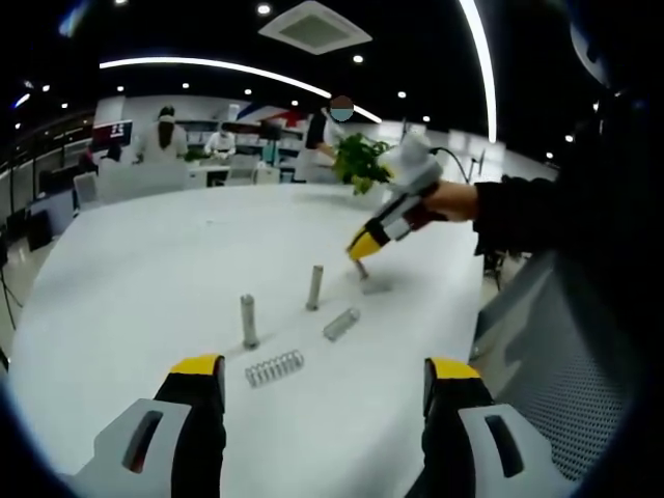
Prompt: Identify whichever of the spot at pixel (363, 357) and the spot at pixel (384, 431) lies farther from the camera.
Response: the spot at pixel (363, 357)

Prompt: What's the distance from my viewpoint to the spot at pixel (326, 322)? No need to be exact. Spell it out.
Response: ten inches

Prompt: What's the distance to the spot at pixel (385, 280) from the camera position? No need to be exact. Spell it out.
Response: fourteen inches

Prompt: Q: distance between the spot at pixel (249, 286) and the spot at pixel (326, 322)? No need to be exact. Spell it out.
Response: five inches

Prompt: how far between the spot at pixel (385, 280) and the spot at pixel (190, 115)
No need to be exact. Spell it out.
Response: one hundred ninety-six inches

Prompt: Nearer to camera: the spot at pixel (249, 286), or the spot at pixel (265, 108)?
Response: the spot at pixel (249, 286)

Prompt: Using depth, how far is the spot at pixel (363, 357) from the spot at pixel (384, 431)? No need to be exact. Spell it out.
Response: three inches

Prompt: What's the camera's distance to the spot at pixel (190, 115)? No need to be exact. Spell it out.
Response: one hundred twenty-two inches

